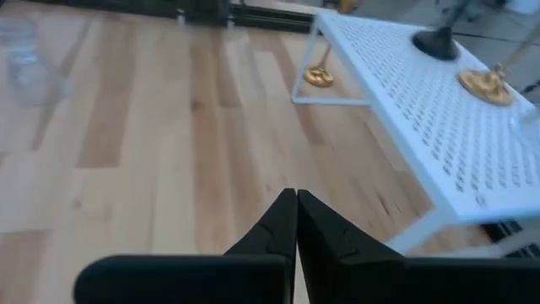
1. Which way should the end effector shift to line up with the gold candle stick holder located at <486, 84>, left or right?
I'm going with right.
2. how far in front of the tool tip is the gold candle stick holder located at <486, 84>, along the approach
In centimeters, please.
23.1 centimeters in the pointing direction.
